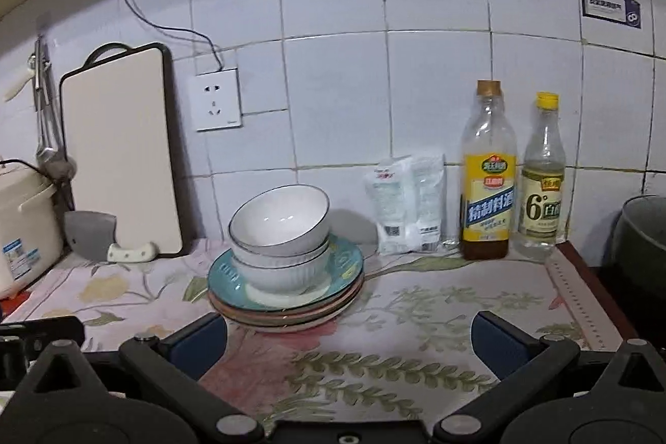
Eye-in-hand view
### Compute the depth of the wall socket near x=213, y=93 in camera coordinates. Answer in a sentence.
The wall socket near x=213, y=93 sits about 21.6 inches away.

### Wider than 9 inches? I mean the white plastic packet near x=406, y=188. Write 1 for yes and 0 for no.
0

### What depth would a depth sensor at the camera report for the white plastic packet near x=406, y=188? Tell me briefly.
About 21.7 inches.

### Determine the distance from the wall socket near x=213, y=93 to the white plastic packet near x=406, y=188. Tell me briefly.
About 13.2 inches, straight-line.

